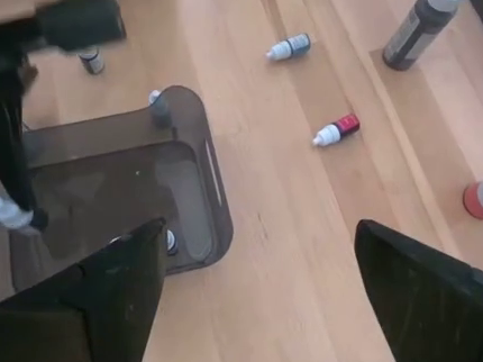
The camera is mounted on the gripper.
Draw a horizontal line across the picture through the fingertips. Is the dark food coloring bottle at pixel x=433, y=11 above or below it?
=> above
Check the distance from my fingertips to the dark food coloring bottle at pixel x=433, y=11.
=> approx 31.7 cm
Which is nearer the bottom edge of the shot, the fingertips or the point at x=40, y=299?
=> the point at x=40, y=299
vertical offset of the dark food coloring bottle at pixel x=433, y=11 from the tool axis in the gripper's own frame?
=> 8.6 cm up
